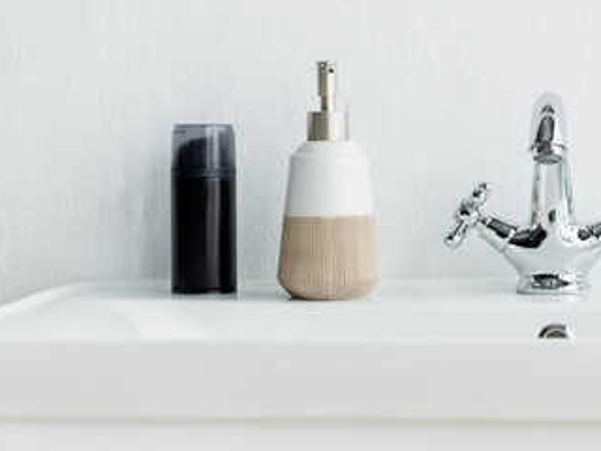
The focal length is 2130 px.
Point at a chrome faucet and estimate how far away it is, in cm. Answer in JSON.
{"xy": [553, 217], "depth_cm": 171.4}
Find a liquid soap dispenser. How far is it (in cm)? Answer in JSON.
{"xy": [329, 209], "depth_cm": 165.9}
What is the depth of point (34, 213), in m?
1.783
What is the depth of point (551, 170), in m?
1.718
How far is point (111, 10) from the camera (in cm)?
176.7
